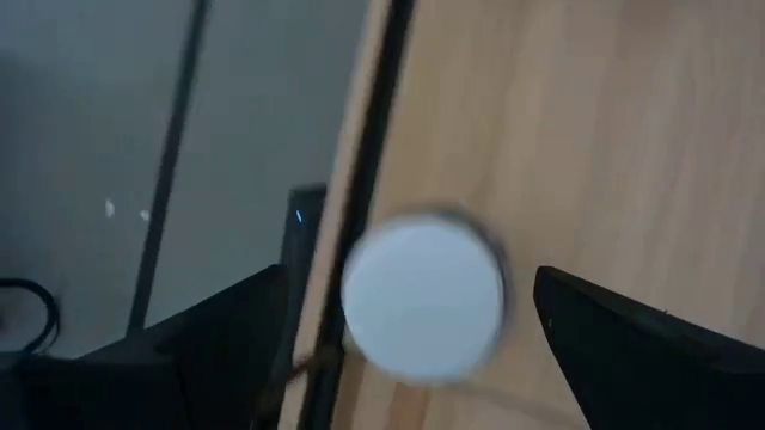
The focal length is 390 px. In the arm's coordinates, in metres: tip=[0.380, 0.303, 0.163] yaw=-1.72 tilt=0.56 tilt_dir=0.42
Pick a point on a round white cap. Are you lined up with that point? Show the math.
Round white cap: pixel (423, 293)
Where the gripper would land: (428, 284)
Gap right in the picture ≈ -0.002 m
Gap up in the picture ≈ -0.002 m
Picture right, in the arm's axes = (cos(yaw), sin(yaw)) = (cos(-1.72), sin(-1.72)) = (-0.149, -0.989)
Picture up, in the arm's axes = (-sin(yaw), cos(yaw)) = (0.989, -0.149)
Move = gap right × picture right + gap up × picture up = -0.002 × (-0.149, -0.989) + (-0.002) × (0.989, -0.149) = (-0.002, 0.002) m
New position = tip + move = (0.380, 0.303) + (-0.002, 0.002) = (0.378, 0.305) m
Distance to move = √((-0.002)² + 0.002²) = 0.003 m
Lined up (within 0.02 m)? 0.003 < 0.02, so yes
